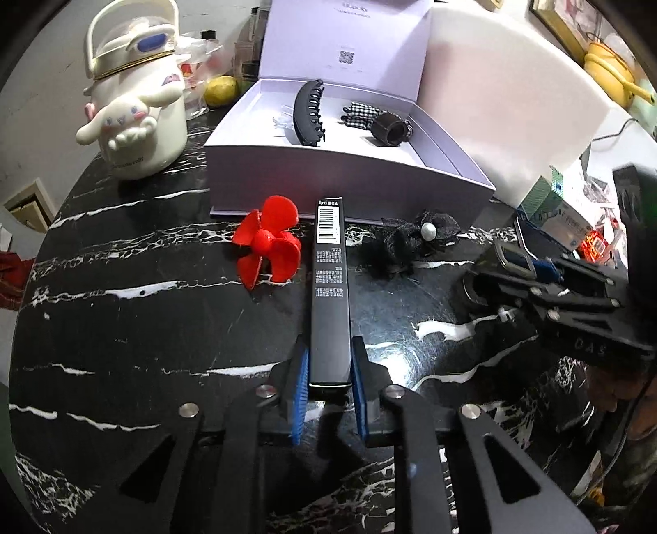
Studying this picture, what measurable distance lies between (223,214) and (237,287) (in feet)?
0.213

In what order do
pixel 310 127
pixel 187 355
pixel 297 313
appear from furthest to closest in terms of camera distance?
pixel 310 127 → pixel 297 313 → pixel 187 355

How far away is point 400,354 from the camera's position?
0.138 m

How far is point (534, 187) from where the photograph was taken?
0.239m

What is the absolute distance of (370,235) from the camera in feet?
0.618

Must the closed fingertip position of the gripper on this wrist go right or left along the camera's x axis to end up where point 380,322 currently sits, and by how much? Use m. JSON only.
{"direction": "right", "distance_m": 0.032}

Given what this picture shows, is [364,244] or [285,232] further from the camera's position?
[364,244]

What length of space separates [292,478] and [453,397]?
101 mm

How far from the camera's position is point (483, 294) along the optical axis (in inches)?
6.09

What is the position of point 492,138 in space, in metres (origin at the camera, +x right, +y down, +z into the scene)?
(0.213, -0.180, 0.237)

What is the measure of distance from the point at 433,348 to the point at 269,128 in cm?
29.1

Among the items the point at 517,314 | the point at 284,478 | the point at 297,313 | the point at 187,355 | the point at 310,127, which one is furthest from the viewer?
the point at 310,127

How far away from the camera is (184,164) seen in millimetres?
209

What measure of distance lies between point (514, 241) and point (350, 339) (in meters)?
0.251

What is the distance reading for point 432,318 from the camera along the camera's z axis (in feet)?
0.508

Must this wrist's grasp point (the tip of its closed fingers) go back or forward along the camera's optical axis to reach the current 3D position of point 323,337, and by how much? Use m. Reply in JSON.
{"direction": "back", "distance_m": 0.018}

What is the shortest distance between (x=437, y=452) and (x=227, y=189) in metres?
0.182

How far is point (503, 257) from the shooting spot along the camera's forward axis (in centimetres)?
13.9

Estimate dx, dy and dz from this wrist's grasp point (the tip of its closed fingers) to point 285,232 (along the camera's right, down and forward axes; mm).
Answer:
(-23, -60, 6)

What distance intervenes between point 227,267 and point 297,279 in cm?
4.6

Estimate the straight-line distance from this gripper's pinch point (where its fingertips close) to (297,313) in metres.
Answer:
0.025

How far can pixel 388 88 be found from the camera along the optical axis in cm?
27.3

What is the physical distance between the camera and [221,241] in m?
0.162

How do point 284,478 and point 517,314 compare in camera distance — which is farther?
point 517,314

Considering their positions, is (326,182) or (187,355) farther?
(326,182)

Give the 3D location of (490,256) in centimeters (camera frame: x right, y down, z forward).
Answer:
(11.1, -1.4, 14.6)

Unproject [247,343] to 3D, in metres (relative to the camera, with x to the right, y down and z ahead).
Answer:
(-0.043, 0.035, 0.127)
